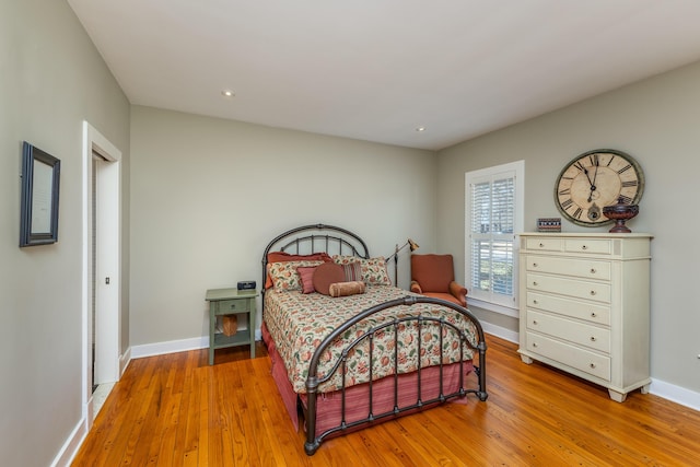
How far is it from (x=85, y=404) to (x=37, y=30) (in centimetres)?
226

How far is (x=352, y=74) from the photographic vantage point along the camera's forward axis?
2611 mm

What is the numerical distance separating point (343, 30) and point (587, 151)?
2.72 metres

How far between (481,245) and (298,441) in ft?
11.0

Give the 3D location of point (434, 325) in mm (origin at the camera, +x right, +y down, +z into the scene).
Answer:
(662, 718, 2363)

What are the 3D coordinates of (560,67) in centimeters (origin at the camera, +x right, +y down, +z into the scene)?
(171, -135, 246)

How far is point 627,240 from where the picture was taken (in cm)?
249

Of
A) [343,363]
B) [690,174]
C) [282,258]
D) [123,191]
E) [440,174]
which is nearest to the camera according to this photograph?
[343,363]

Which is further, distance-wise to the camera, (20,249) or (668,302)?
(668,302)

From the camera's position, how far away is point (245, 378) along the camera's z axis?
2.86 metres

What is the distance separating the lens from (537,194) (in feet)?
11.6

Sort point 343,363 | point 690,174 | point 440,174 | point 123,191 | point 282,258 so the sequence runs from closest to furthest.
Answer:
point 343,363, point 690,174, point 123,191, point 282,258, point 440,174

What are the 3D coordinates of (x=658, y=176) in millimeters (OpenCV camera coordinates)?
(2657, -489, 2602)

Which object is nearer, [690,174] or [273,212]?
[690,174]

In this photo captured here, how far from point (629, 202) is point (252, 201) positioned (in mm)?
3909

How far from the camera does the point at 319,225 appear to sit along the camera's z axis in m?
4.11

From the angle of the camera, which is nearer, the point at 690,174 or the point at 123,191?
the point at 690,174

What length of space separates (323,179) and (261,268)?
145 centimetres

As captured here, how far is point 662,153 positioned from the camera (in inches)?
102

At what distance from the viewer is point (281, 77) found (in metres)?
2.64

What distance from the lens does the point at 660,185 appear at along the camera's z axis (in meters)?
2.60

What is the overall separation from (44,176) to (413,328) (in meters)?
2.39

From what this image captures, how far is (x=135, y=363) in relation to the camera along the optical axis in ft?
10.3
